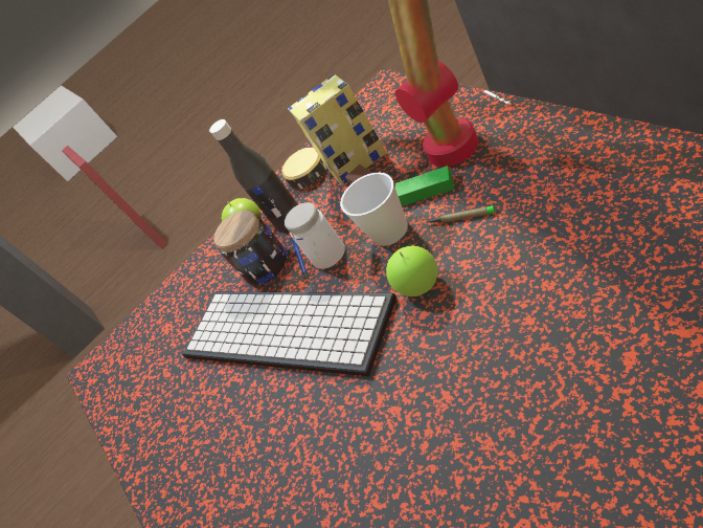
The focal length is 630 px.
What depth would a depth sensor at the camera report for the can at x=303, y=169? Use a full sentence.
Measured from the camera, the can at x=303, y=169 is 1181 millimeters away.
Is the spot at pixel x=357, y=132 located more distant from the camera compared to the keyboard at x=294, y=330? (yes/no)
Yes
Tell me the distance between the camera and the jar at x=250, y=247. Tell me briefly.
The jar at x=250, y=247 sits 1019 millimeters from the camera.
For the spot at pixel x=281, y=191 and the spot at pixel x=678, y=474, which is farther from the camera? Use a full sentence.
Between the spot at pixel x=678, y=474 and the spot at pixel x=281, y=191, the one that lies farther from the camera is the spot at pixel x=281, y=191.
Report the depth value at the box at x=337, y=128. Use a full sentence.
From the look of it, the box at x=337, y=128 is 1085 millimeters from the camera.
